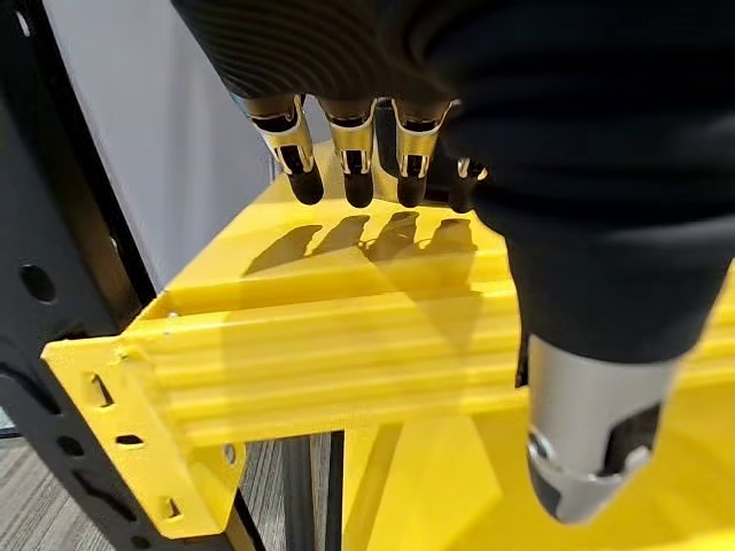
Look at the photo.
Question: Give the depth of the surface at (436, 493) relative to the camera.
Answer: 41 centimetres.

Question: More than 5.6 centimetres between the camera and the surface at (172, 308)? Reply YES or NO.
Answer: YES.

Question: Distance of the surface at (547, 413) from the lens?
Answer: 7 centimetres.

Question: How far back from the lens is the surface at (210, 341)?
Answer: 11 centimetres.

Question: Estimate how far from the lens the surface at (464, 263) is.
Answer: 13 centimetres.

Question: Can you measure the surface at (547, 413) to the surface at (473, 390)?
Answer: 6 centimetres.

